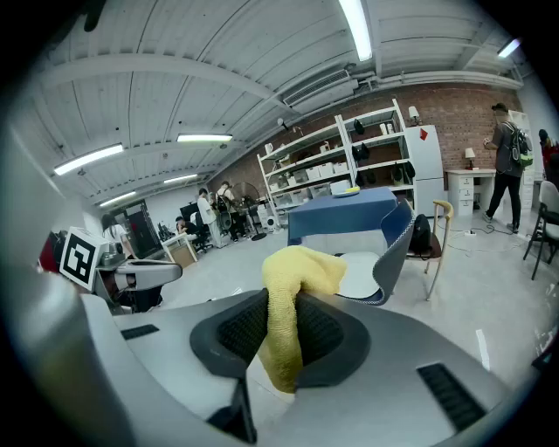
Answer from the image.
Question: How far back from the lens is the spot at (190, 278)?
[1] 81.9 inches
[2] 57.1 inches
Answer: [1]

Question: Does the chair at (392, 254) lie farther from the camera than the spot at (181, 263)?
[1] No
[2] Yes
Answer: [1]

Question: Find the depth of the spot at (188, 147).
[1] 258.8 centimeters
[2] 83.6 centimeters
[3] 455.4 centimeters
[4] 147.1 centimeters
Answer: [1]

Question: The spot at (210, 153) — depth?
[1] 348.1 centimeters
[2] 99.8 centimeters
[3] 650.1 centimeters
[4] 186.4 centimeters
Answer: [1]

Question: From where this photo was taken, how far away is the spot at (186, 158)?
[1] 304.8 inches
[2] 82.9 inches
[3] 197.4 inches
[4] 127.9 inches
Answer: [4]

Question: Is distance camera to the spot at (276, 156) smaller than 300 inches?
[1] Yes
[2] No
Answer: [1]

